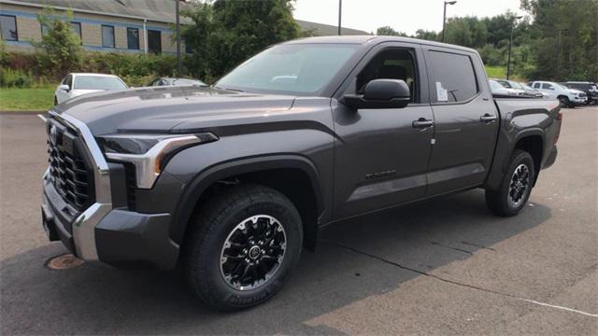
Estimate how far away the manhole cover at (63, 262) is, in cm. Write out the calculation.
Edge pixels: (45, 267), (82, 260)
True span ≈ 30.2 cm
Apparent span = √((82 − 45)² + (267 − 260)²) = 38 px
Focal length ≈ 490 px
Depth = focal length × true span ÷ apparent span = 490 × 30.2 ÷ 38 = 389.4 cm
